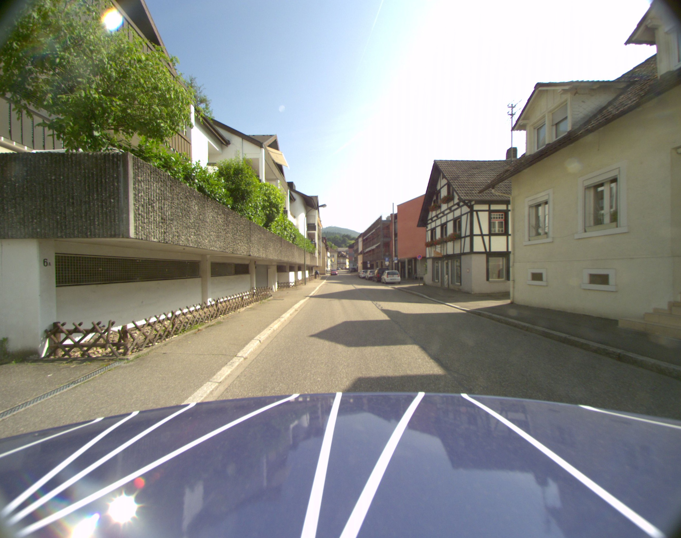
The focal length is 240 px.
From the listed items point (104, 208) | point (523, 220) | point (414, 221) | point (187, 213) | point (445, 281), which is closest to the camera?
point (104, 208)

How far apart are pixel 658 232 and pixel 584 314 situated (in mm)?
2721

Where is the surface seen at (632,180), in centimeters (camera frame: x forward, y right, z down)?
(599, 713, -216)

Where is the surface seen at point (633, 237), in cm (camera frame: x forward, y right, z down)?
(596, 713, -76)

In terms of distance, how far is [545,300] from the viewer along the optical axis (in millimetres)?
8475

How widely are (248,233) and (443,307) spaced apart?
29.8 ft

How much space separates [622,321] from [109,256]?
12309 millimetres

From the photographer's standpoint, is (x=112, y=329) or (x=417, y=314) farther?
(x=417, y=314)

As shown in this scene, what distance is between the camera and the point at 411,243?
32.2 metres

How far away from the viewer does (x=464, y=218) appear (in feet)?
48.4

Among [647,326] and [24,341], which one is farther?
[647,326]

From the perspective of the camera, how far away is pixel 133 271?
19.5 feet

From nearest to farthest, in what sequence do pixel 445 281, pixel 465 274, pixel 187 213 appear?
pixel 187 213 < pixel 465 274 < pixel 445 281

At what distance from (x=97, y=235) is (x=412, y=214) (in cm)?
3182

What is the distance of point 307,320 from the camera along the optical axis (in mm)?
8123

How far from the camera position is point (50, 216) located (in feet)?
11.9

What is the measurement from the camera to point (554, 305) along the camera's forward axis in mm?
8162

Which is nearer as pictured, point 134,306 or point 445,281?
point 134,306

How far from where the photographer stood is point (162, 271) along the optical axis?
6984 millimetres

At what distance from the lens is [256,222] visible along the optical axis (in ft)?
33.6

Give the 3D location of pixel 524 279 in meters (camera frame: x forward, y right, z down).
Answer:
(9.47, 7.16, 0.43)

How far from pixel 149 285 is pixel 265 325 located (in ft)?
10.6

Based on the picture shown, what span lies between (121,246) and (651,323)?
10.4 meters
